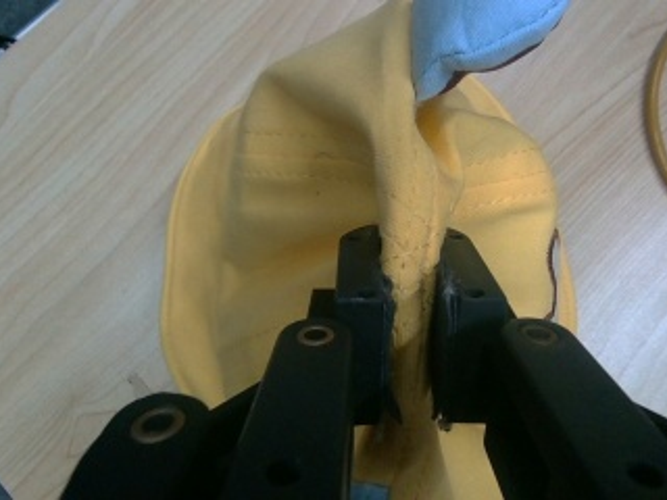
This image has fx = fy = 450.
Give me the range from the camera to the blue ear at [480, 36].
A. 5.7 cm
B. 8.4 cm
B
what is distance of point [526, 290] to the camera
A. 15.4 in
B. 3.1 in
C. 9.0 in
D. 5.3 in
D
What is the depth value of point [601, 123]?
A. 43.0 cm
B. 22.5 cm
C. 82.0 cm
B
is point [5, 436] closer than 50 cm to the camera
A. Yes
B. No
A
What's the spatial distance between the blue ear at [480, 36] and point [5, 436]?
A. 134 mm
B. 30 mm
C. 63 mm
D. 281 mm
D
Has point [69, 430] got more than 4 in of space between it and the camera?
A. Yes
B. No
A
